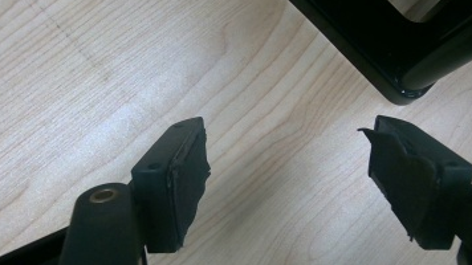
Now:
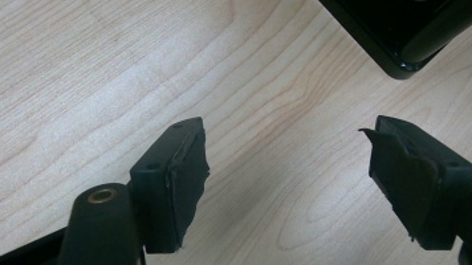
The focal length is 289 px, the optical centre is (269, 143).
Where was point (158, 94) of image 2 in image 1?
[151, 134]
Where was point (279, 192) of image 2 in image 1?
[279, 230]
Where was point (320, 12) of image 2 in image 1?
[316, 37]
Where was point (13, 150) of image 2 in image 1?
[6, 199]
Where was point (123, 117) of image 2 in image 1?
[117, 159]
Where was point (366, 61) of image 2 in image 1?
[366, 87]
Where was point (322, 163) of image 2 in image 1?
[323, 198]
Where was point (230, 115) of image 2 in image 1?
[226, 152]
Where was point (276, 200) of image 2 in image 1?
[276, 239]
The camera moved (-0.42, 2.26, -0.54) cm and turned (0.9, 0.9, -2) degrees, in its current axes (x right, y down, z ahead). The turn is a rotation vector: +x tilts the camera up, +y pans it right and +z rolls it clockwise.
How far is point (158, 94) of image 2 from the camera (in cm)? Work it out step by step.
In image 1: (151, 134)
Lens distortion: small
Corrected for the turn = (151, 134) rotated by (-0.9, -0.9, 2) degrees = (146, 134)
Disparity in y = 134 - 94 = 40 px
Pixels from centre = 134 - 143 = -9 px
Depth = (focal length * move down - pixels from centre * move ahead) / disparity = (289 * 2.26 - (-9) * (-0.54)) / 40 = (653.14 - 4.86) / 40 = 648.28 / 40 = 16.2 cm
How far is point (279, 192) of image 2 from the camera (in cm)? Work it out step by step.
In image 1: (279, 230)
Lens distortion: small
Corrected for the turn = (279, 230) rotated by (-0.9, -0.9, 2) degrees = (271, 235)
Disparity in y = 235 - 192 = 43 px
Pixels from centre = 235 - 143 = 92 px
Depth = (focal length * move down - pixels from centre * move ahead) / disparity = (289 * 2.26 - 92 * (-0.54)) / 43 = (653.14 - (-49.68)) / 43 = 702.82 / 43 = 16.3 cm
